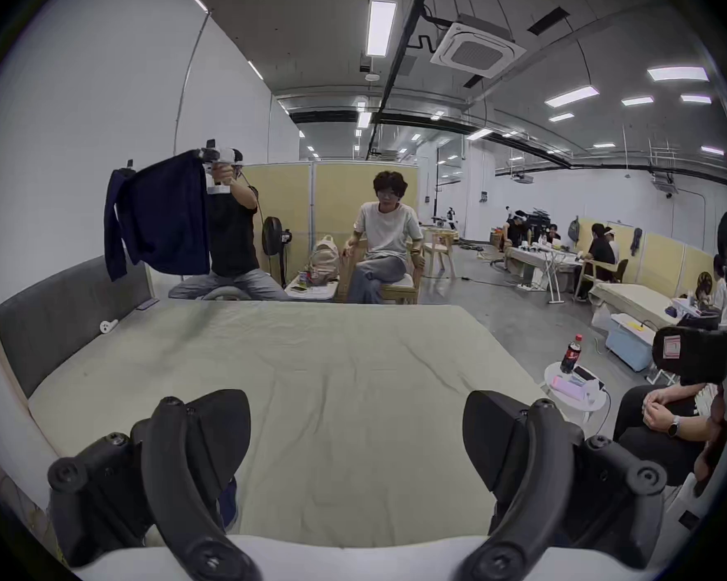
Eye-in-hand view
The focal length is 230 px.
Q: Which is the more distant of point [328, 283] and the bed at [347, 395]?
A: point [328, 283]
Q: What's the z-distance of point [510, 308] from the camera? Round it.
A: about 244 cm
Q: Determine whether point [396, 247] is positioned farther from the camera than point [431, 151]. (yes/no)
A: no
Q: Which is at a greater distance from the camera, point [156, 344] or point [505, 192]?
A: point [505, 192]
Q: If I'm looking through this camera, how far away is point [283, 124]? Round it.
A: about 379 cm
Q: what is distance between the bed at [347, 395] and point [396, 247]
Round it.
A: about 131 cm
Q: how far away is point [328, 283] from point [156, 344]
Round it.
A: about 143 cm
